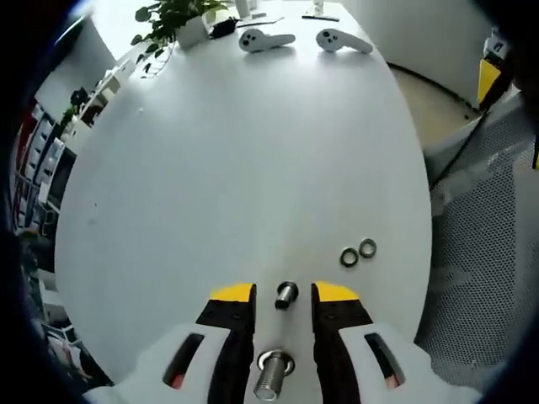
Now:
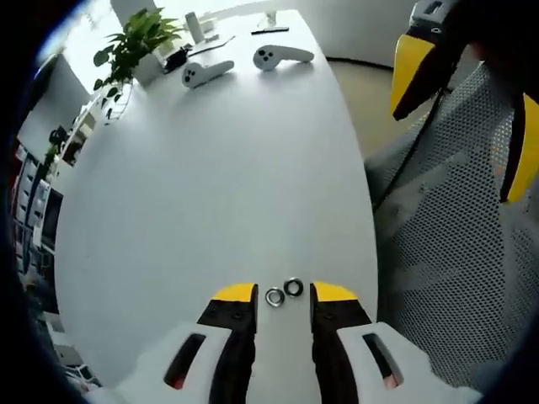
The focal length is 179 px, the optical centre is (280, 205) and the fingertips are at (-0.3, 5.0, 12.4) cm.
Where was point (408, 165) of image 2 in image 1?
[459, 158]
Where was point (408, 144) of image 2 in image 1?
[462, 139]
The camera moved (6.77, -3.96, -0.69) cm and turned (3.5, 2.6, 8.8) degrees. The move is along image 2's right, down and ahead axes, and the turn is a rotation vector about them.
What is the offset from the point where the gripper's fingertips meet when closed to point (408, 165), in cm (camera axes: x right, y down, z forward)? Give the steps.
Match in image 1: (459, 158)
Lens distortion: too large to triangulate
Depth by eye ≈ 14.4 cm
Right of the camera ≈ 13.1 cm
Down from the camera ≈ -4.0 cm
From the fingertips = (right, down, depth) - fingertips = (13.1, -4.0, 14.4) - (-0.3, 5.0, 12.4) = (13.4, -9.0, 2.0) cm
Is that point where the fingertips would close? no
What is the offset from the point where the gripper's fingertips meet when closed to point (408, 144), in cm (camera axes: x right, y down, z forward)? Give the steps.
Match in image 1: (462, 139)
Lens distortion: too large to triangulate
Depth by eye ≈ 13.8 cm
Right of the camera ≈ 12.8 cm
Down from the camera ≈ -6.1 cm
From the fingertips = (right, down, depth) - fingertips = (12.8, -6.1, 13.8) - (-0.3, 5.0, 12.4) = (13.1, -11.1, 1.4) cm
Is that point where the fingertips would close? no
